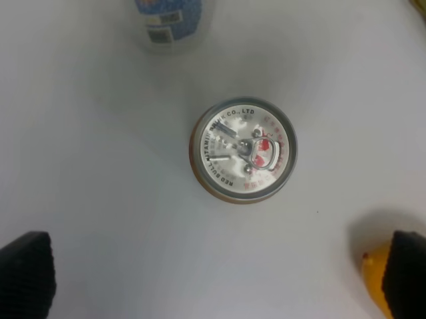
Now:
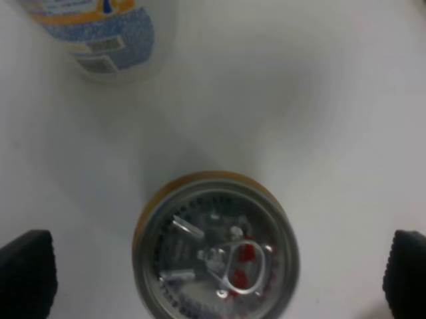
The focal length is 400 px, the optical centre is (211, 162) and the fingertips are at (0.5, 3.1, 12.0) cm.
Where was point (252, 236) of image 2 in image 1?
[267, 135]
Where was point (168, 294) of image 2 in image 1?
[214, 169]
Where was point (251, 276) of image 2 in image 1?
[267, 159]
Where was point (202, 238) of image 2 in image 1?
[235, 136]
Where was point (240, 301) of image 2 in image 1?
[259, 174]
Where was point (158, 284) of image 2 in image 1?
[207, 163]
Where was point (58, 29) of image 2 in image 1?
[146, 5]
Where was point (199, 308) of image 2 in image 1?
[233, 178]
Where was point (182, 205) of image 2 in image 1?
[222, 115]
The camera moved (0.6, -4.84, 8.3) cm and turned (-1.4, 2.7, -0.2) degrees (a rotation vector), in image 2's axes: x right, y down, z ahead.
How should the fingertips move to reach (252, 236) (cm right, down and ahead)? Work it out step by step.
Same point in image 1: (267, 135)
Lens distortion: small
With the camera's turn undone = (267, 135) rotated by (1.4, -2.7, 0.2) degrees = (248, 125)
Shift in y = 125 - 236 = -111 px
Pixels from centre = 125 - 162 = -37 px
Depth = (focal length * move down - pixels from centre * move ahead) / shift = (400 * (-4.84) - (-37) * 8.3) / (-111) = (-1936 - (-307.1)) / (-111) = -1628.9 / (-111) = 14.7 cm
Right of the camera = (x - centre x) * depth / focal length = (252 - 211) * 14.7 / 400 = 1.5 cm
Down from the camera = (y - centre y) * depth / focal length = (236 - 162) * 14.7 / 400 = 2.7 cm
From the fingertips = (right, down, depth) - fingertips = (1.5, 2.7, 14.7) - (0.5, 3.1, 12.0) = (1.0, -0.4, 2.7) cm
Would the fingertips close on that exact spot? no
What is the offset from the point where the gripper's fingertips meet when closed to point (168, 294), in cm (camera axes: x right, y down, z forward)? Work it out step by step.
Same point in image 1: (214, 169)
Lens distortion: small
With the camera's turn undone = (214, 169) rotated by (1.4, -2.7, 0.2) degrees = (195, 159)
Shift in y = 159 - 294 = -135 px
Pixels from centre = 159 - 162 = -3 px
Depth = (focal length * move down - pixels from centre * move ahead) / shift = (400 * (-4.84) - (-3) * 8.3) / (-135) = (-1936 - (-24.9)) / (-135) = -1911.1 / (-135) = 14.2 cm
Right of the camera = (x - centre x) * depth / focal length = (168 - 211) * 14.2 / 400 = -1.5 cm
Down from the camera = (y - centre y) * depth / focal length = (294 - 162) * 14.2 / 400 = 4.7 cm
From the fingertips = (right, down, depth) - fingertips = (-1.5, 4.7, 14.2) - (0.5, 3.1, 12.0) = (-2.0, 1.6, 2.2) cm
Would the fingertips close on that exact spot? no
